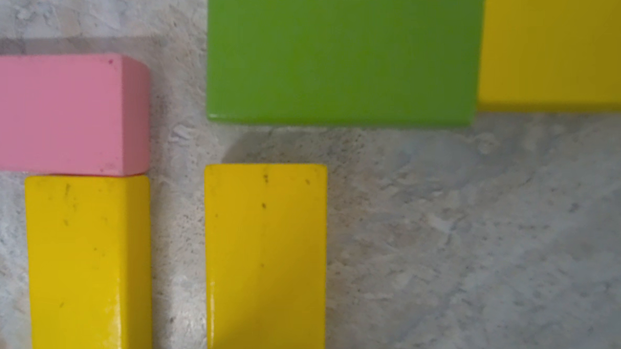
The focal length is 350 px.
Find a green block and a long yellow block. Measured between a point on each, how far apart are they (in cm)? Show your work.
Green block: at (320, 52), depth ≈ 8.0 cm
Long yellow block: at (264, 203), depth ≈ 8.3 cm
Gap across the image ≈ 3.5 cm
Depth gap = 8.3 - 8.0 = 0.3 cm
Straight-line distance = sqrt(gap across the image^2 + depth gap^2) = sqrt(3.5^2 + 0.3^2) = 3.5 cm
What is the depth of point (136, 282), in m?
0.10
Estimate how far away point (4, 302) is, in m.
0.12
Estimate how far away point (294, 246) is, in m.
0.08
